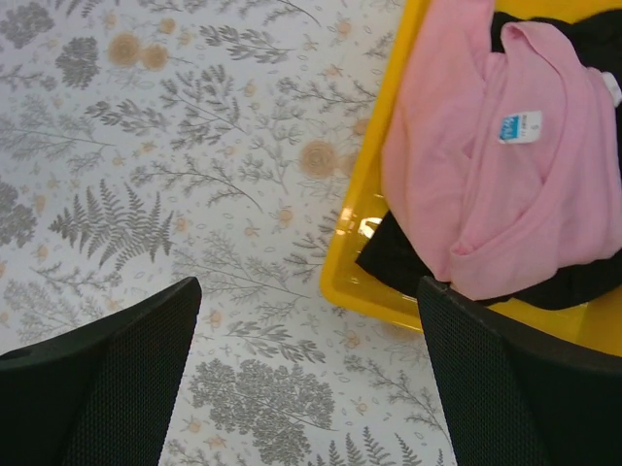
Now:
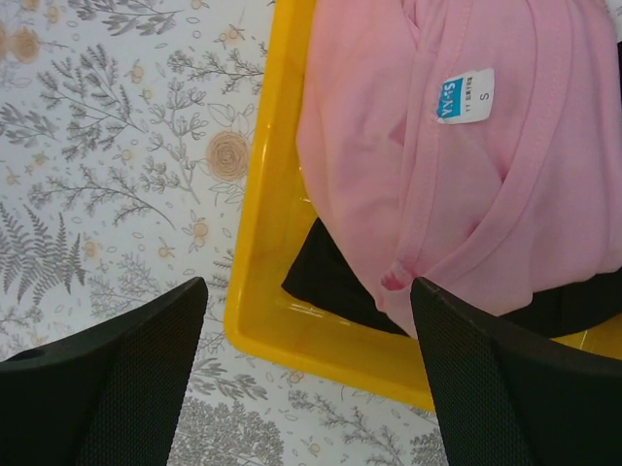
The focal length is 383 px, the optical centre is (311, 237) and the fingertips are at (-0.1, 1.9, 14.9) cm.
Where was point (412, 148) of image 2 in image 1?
[478, 159]
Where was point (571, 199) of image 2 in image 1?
[586, 201]
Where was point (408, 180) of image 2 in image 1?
[473, 181]
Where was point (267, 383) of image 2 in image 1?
[327, 348]
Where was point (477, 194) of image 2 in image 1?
[524, 193]
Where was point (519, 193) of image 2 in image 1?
[552, 194]
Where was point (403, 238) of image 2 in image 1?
[468, 220]
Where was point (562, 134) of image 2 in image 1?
[581, 158]
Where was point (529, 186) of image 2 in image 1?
[559, 190]
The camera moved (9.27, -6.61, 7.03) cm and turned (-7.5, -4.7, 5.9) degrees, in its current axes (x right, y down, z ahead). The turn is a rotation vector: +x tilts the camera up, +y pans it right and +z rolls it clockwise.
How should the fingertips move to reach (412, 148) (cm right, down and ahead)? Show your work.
Match in image 1: (478, 159)
Lens distortion: small
Corrected for the turn = (478, 159) rotated by (7.5, 4.7, -5.9) degrees = (512, 81)
Shift in x = 512 - 412 = 100 px
Pixels from centre = 512 - 311 = 201 px
Depth = (focal length · move right - pixels from centre · move ahead) / shift = (383 · 9.27 - 201 · 7.03) / 100 = (3550.41 - 1413.03) / 100 = 2137.38 / 100 = 21.4 cm
Right of the camera = (x - centre x) · depth / focal length = (412 - 311) · 21.4 / 383 = 5.6 cm
Down from the camera = (y - centre y) · depth / focal length = (148 - 237) · 21.4 / 383 = -5.0 cm
Offset = (right, down, depth) - fingertips = (5.6, -5.0, 21.4) - (-0.1, 1.9, 14.9) = (5.7, -6.9, 6.5) cm
Between the fingers? no
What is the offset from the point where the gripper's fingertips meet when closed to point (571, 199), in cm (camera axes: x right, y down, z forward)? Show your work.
Match in image 1: (586, 201)
Lens distortion: small
Corrected for the turn = (586, 201) rotated by (7.5, 4.7, -5.9) degrees = (637, 113)
Shift in y = 113 - 199 = -86 px
Pixels from centre = 113 - 237 = -124 px
Depth = (focal length · move down - pixels from centre · move ahead) / shift = (383 · (-6.61) - (-124) · 7.03) / (-86) = (-2531.63 - (-871.72)) / (-86) = -1659.91 / (-86) = 19.3 cm
Right of the camera ≈ 13.3 cm
Down from the camera ≈ -1.9 cm
Offset = (right, down, depth) - fingertips = (13.3, -1.9, 19.3) - (-0.1, 1.9, 14.9) = (13.4, -3.8, 4.4) cm
Between the fingers? no
